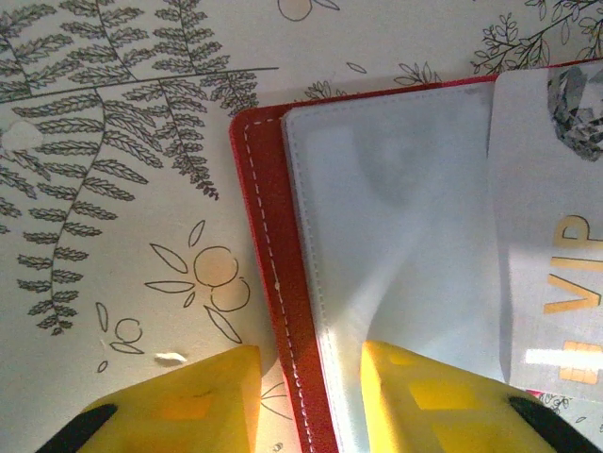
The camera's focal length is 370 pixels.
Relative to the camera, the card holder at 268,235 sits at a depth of 8.6 centimeters.
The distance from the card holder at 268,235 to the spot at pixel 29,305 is 5.4 centimeters.
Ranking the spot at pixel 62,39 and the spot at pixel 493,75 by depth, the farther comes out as the spot at pixel 493,75.
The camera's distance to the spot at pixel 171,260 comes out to 8.6 centimeters.
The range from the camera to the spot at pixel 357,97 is 9.4 centimeters.
